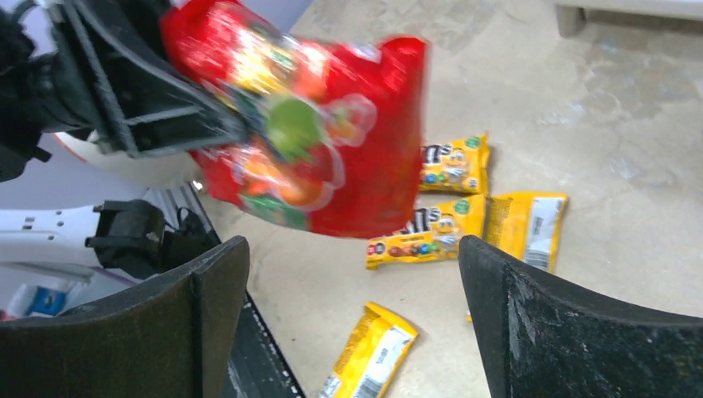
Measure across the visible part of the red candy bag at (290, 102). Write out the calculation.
Physical span ≈ 11.2 cm
Endpoints: (266, 219), (304, 38)
Apparent span = √((304 − 266)² + (219 − 38)²) = 185 px
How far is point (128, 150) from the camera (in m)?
0.214
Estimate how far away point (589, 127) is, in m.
0.320
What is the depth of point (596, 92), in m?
0.329
